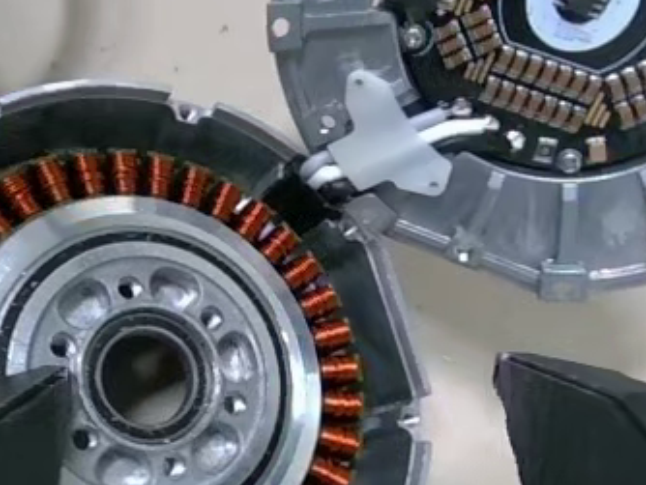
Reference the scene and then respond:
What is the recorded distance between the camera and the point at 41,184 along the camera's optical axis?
11.1 cm

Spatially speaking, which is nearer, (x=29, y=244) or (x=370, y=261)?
(x=29, y=244)

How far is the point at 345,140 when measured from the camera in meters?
0.126

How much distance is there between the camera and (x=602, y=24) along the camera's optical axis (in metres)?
0.123

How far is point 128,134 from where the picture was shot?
0.400 feet

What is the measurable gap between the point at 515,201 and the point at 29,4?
0.097 meters

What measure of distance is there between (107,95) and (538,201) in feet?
0.228

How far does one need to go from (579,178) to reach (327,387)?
5.1cm

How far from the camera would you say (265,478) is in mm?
111

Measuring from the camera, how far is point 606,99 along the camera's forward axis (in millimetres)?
126

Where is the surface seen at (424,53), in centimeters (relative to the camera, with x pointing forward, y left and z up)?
(12.6, -1.5, 2.9)

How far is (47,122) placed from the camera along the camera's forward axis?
113mm

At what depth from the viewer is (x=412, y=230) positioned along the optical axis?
131 mm

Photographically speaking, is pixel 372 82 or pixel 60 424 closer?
pixel 60 424

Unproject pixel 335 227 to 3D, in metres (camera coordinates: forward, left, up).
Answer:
(0.131, -0.002, 0.002)

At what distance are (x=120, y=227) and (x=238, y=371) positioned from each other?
2.8 cm

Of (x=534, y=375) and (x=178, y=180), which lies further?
(x=178, y=180)
